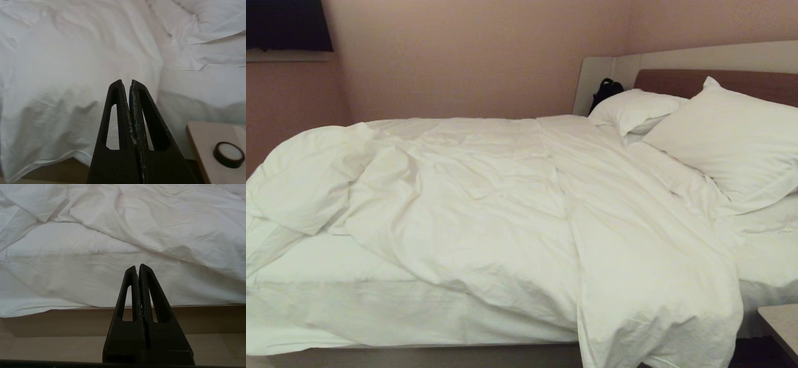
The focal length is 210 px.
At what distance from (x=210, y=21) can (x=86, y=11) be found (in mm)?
376

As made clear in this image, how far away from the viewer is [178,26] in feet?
2.517

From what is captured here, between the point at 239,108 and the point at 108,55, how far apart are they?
1.232 feet

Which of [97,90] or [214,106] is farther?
[214,106]

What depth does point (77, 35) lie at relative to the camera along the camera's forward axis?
0.507 m

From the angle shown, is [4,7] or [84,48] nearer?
[84,48]

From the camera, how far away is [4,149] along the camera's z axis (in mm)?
433

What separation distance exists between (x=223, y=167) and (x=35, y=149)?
1.319ft

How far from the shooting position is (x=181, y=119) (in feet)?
1.898

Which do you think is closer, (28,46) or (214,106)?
(28,46)

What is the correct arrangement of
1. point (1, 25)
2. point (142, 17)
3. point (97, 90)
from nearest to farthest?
point (97, 90) → point (1, 25) → point (142, 17)

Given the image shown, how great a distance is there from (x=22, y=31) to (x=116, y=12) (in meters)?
0.297

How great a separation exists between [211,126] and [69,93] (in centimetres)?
35.6

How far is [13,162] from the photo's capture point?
449mm

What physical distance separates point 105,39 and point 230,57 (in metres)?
0.374

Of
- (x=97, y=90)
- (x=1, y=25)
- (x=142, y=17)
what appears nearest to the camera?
(x=97, y=90)

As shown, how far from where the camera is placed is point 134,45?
517 mm

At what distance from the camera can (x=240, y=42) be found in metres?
0.625

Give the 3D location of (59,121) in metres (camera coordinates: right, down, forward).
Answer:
(-0.133, 0.061, 0.429)

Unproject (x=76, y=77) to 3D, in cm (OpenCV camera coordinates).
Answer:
(-9.4, -2.8, 41.9)

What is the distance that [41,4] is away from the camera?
78.8 centimetres

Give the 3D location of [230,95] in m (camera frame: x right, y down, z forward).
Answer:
(0.285, 0.009, 0.570)

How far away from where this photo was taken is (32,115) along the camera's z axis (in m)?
0.423
